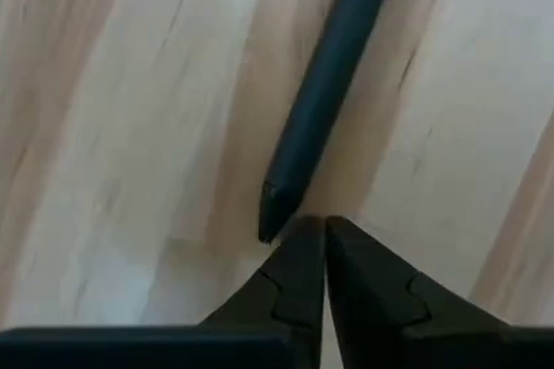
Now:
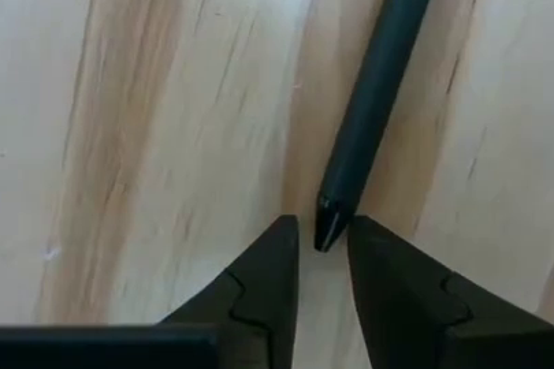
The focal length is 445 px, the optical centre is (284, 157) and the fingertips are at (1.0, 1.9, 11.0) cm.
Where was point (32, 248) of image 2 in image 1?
out of view
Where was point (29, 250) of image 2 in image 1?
out of view
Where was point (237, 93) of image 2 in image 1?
[177, 63]
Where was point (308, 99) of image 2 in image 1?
[256, 76]
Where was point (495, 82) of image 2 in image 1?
[446, 82]
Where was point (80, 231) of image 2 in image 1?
out of view
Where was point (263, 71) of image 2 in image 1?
[209, 38]
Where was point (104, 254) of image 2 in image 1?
[11, 227]
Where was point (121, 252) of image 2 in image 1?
[30, 225]
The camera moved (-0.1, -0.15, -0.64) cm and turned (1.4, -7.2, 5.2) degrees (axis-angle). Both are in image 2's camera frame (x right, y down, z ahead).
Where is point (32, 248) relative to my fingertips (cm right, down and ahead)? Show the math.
In image 1: out of view, so can't triangulate
Estimated depth ≈ 9.6 cm
Right of the camera = (x − centre x) × depth / focal length = (32 − 284) × 9.6 / 445 = -5.4 cm
Down from the camera = (y − centre y) × depth / focal length = (248 − 157) × 9.6 / 445 = 2.0 cm
From the fingertips = (right, down, depth) − fingertips = (-5.4, 2.0, 9.6) − (1.0, 1.9, 11.0) = (-6.4, 0.1, -1.4) cm
Between the fingers? no
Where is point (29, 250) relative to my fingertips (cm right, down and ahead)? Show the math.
In image 1: out of view, so can't triangulate
Estimated depth ≈ 9.6 cm
Right of the camera = (x − centre x) × depth / focal length = (29 − 284) × 9.6 / 445 = -5.5 cm
Down from the camera = (y − centre y) × depth / focal length = (250 − 157) × 9.6 / 445 = 2.0 cm
From the fingertips = (right, down, depth) − fingertips = (-5.5, 2.0, 9.6) − (1.0, 1.9, 11.0) = (-6.5, 0.1, -1.4) cm
Between the fingers? no
